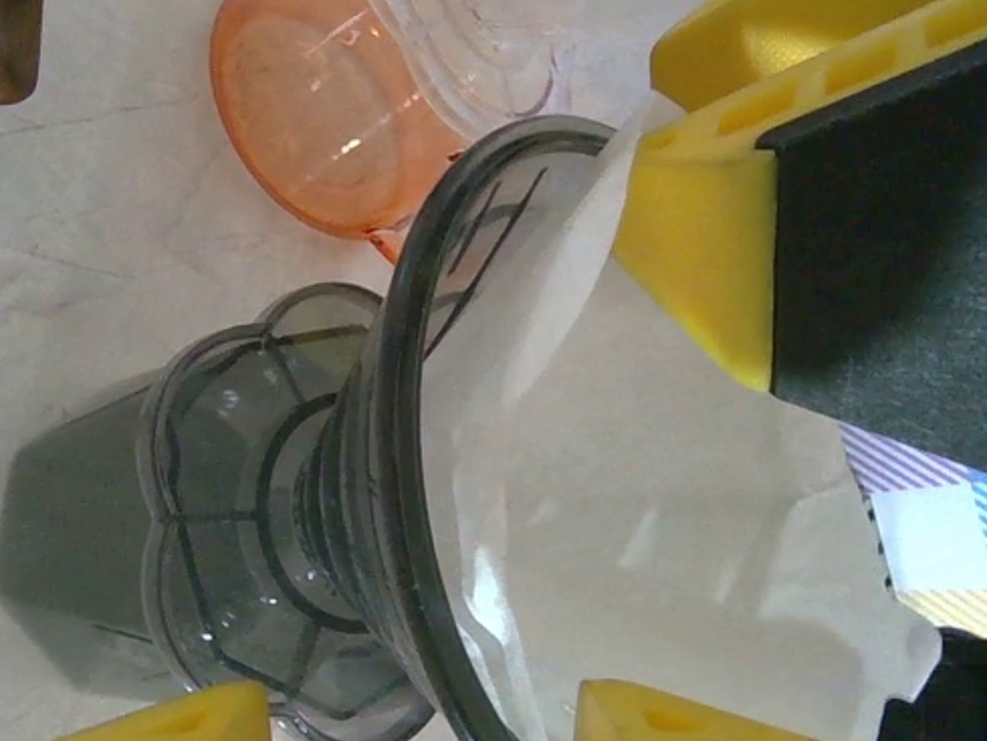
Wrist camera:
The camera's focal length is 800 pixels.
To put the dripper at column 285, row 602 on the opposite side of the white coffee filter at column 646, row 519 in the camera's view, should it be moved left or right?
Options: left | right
right
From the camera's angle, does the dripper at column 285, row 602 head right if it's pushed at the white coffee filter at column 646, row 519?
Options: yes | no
yes
